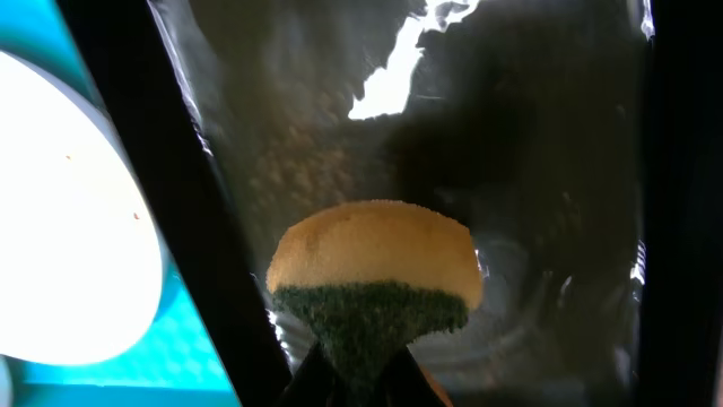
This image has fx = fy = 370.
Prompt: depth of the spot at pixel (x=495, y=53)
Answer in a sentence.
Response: The spot at pixel (x=495, y=53) appears at a camera distance of 5.0 inches.

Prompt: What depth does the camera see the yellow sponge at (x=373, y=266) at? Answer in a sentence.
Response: The yellow sponge at (x=373, y=266) is at a depth of 3.0 inches.

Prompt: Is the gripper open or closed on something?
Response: It is closed on a sponge, pinching it.

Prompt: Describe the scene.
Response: A dark gripper at the bottom edge pinches a yellow-orange sponge with a dark green scouring side over a shiny, dark tray with black edges. To the left, a white round dish with a few small specks sits on a bright blue surface.

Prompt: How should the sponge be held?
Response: Firmly, by squeezing its sides

